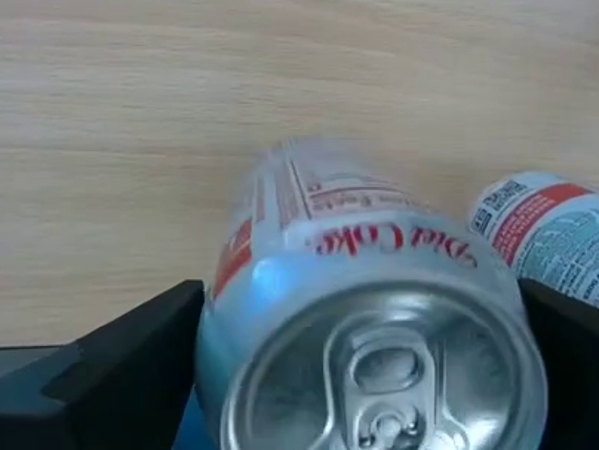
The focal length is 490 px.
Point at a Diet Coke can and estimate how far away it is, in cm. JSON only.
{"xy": [368, 360], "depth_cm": 7.6}
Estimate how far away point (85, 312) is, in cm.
20.2
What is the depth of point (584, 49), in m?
0.199
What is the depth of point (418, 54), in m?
0.191
